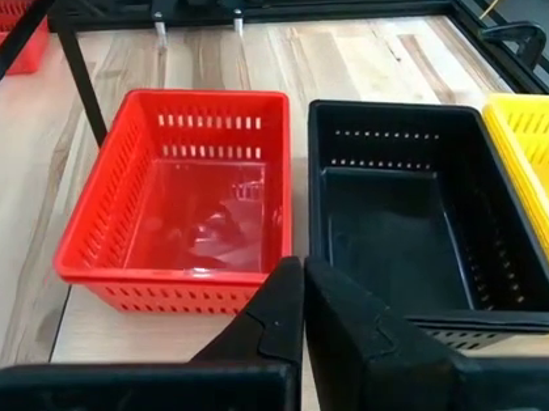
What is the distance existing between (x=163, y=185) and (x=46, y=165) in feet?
0.423

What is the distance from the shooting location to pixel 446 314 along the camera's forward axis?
22.0cm

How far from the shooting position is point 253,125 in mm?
351

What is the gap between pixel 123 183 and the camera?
0.314 meters

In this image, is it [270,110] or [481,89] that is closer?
[270,110]

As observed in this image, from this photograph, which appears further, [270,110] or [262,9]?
[262,9]

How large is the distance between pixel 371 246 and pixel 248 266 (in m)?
0.090

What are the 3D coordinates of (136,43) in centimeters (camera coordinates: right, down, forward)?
(-18.1, -21.3, 55.4)

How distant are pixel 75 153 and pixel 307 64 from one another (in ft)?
0.959

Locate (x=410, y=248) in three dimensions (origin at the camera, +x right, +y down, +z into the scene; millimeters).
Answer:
(98, 31, 309)

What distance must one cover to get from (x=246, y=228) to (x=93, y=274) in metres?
0.130

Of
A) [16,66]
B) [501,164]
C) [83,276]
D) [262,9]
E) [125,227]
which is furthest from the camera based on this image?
[262,9]

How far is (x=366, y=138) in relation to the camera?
32.5 cm

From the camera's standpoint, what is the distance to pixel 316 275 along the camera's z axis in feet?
0.303

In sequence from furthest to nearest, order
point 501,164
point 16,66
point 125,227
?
1. point 16,66
2. point 125,227
3. point 501,164

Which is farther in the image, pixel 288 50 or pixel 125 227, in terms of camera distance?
pixel 288 50

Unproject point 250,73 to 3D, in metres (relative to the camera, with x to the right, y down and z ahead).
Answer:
(-0.029, -0.159, 0.514)

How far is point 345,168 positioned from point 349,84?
0.194m

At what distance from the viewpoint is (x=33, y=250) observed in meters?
0.335

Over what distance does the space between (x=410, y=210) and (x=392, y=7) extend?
420mm

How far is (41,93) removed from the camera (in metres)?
0.474

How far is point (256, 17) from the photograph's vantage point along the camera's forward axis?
599 mm

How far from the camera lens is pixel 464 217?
31.4 centimetres
